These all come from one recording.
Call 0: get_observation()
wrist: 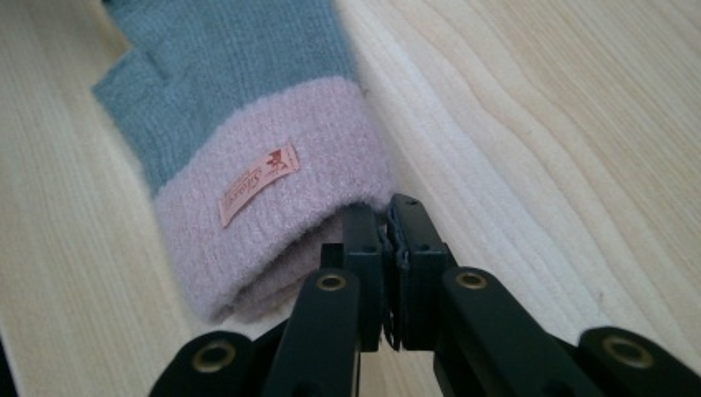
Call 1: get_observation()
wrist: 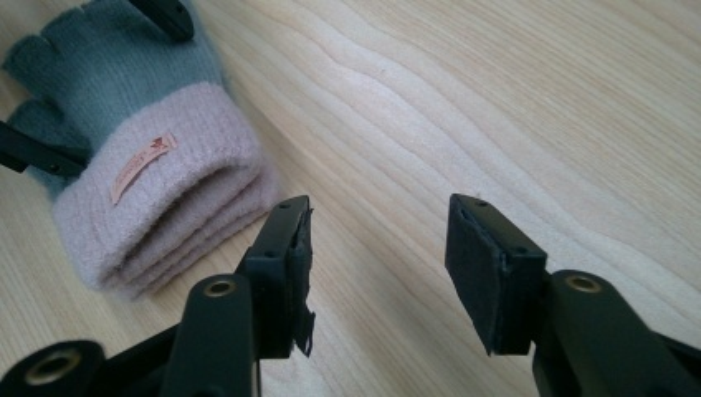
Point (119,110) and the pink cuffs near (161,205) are 7.2 cm apart.
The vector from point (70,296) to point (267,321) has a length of 13.9 cm.
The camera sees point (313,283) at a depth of 14.7 cm.
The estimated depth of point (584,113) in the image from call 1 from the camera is 15.6 cm.
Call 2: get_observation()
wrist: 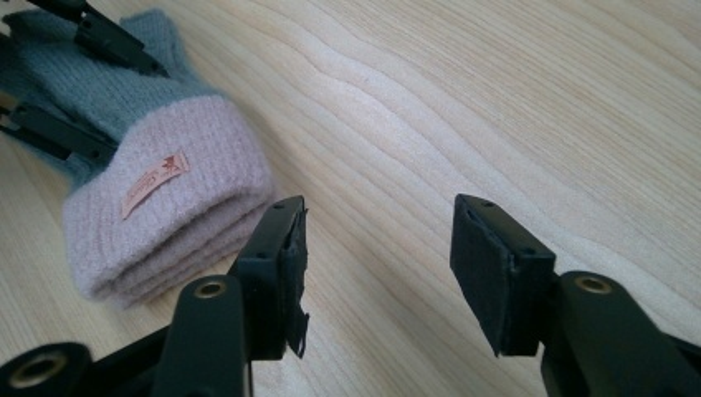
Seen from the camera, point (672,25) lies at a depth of 16.9 cm.
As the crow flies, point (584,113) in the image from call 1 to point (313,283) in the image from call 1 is 13.8 cm.
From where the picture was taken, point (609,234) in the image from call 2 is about 14.3 cm away.
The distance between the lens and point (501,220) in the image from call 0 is 15.6 cm.
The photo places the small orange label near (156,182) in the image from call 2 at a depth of 13.3 cm.
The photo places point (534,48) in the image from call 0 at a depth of 17.6 cm.
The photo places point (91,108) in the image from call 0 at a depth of 16.8 cm.
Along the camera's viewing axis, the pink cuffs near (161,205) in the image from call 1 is 12.1 cm out.
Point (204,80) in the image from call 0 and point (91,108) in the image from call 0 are 5.7 cm apart.
